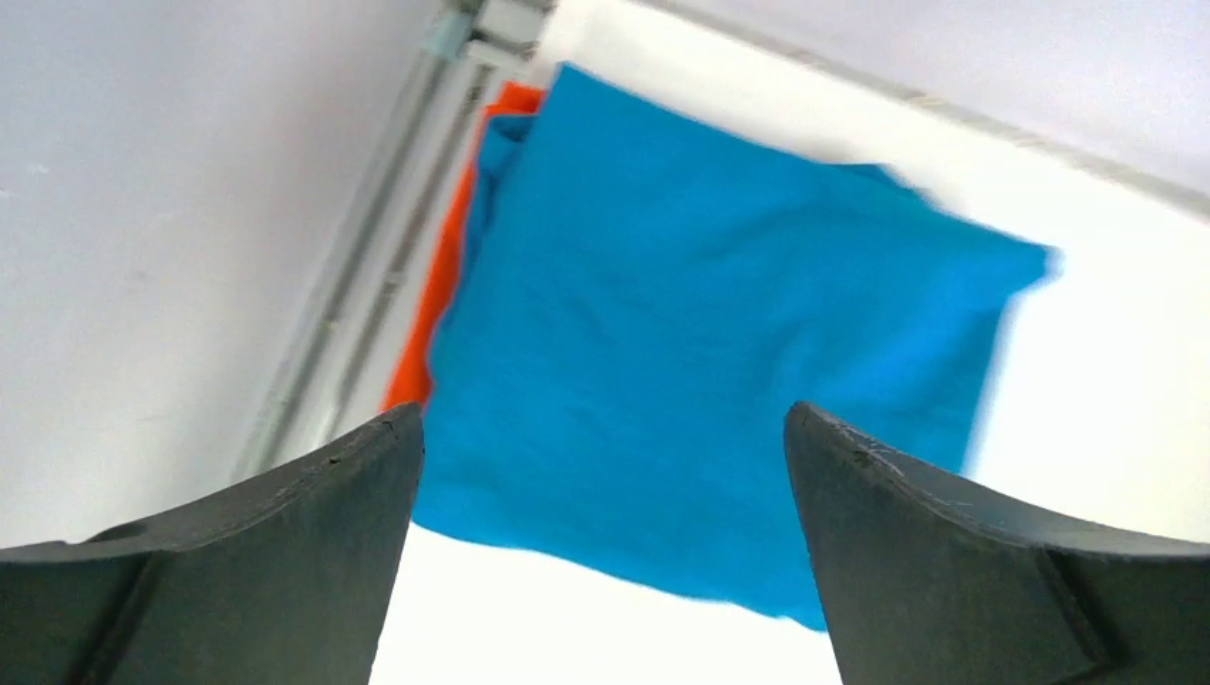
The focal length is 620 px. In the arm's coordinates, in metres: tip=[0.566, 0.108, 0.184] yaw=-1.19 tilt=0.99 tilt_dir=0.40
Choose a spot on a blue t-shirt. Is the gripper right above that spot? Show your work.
Blue t-shirt: pixel (715, 358)
Going straight down, the gripper lands at: (615, 421)
Gap right in the image: about 0.047 m
Gap up in the image: about 0.028 m
Image right, in the arm's axes = (cos(yaw), sin(yaw)) = (cos(-1.19), sin(-1.19)) = (0.372, -0.928)
Image up, in the arm's axes = (-sin(yaw), cos(yaw)) = (0.928, 0.372)
Move = gap right * image right + gap up * image up = 0.047 * (0.372, -0.928) + 0.028 * (0.928, 0.372) = (0.043, -0.033) m
Goal = tip + move = (0.566, 0.108) + (0.043, -0.033) = (0.609, 0.075) m
Length of the move = sqrt(0.043^2 + (-0.033)^2) = 0.054 m
Lined up (within 0.02 m)? 0.054 >= 0.02, so no
